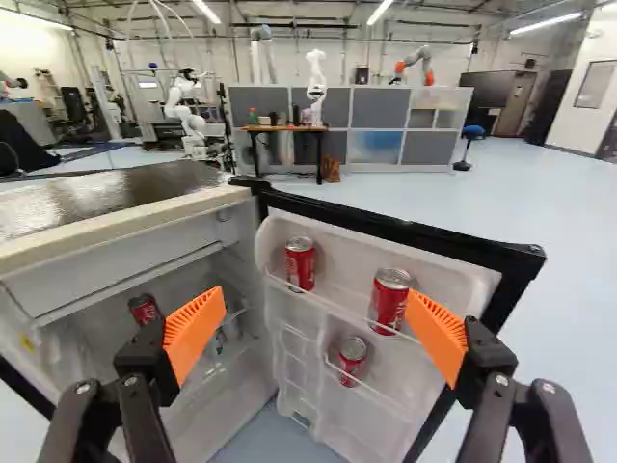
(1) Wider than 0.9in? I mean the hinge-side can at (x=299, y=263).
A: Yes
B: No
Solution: A
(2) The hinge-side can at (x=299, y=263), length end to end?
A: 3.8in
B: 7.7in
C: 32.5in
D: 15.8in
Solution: A
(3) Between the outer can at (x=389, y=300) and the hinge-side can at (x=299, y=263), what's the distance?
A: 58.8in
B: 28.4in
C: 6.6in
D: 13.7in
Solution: C
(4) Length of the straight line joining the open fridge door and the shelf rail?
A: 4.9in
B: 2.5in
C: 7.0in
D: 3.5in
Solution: C
